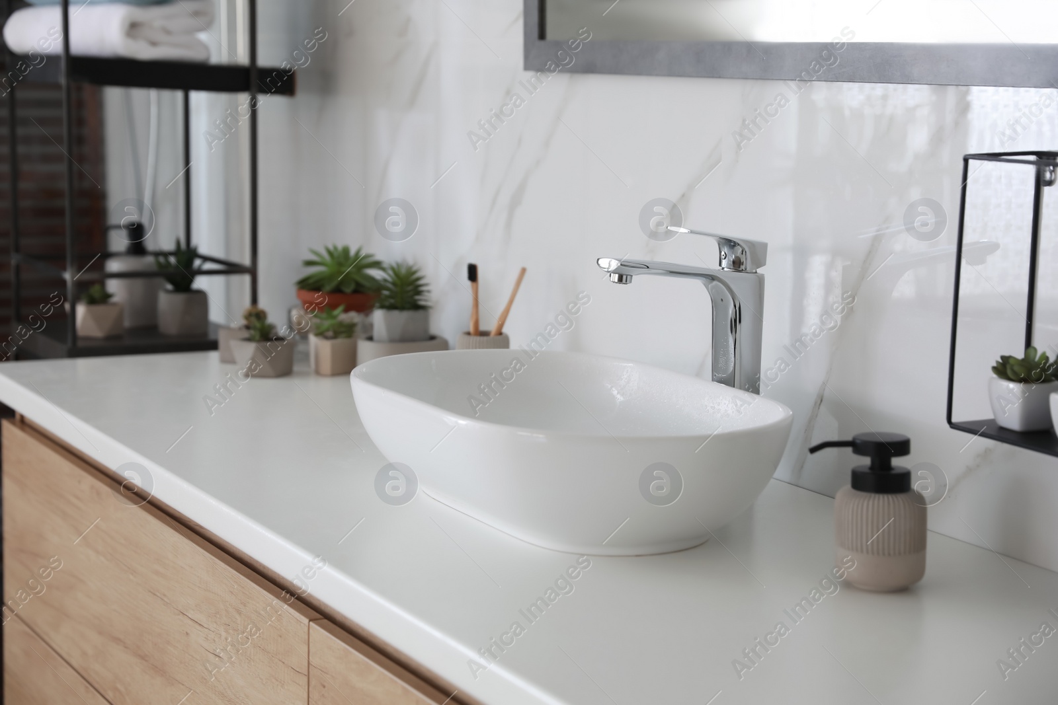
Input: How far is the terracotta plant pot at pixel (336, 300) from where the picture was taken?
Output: 2.61 meters
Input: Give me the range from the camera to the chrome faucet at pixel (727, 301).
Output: 1.92 meters
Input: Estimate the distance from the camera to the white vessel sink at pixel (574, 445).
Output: 1.64 meters
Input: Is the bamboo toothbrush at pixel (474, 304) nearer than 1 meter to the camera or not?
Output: no
